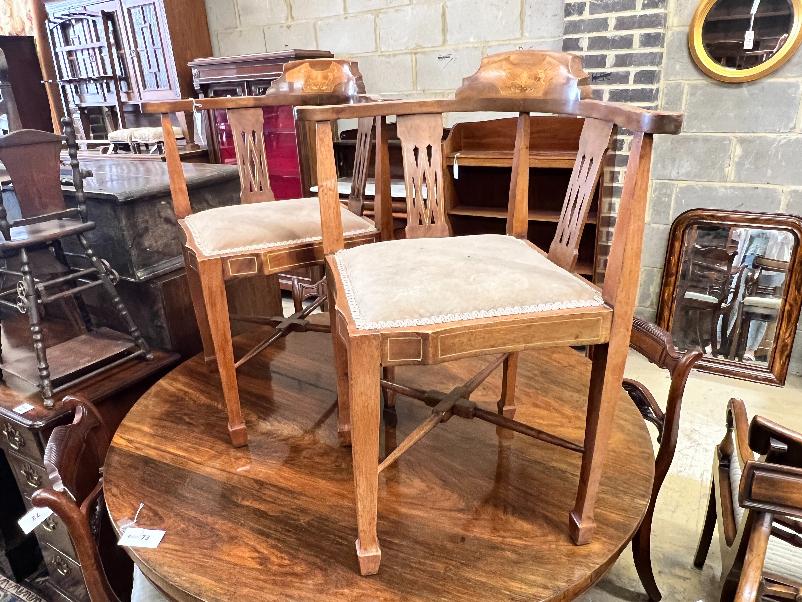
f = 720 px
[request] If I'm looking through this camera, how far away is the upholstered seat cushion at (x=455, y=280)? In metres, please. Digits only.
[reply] 1.325
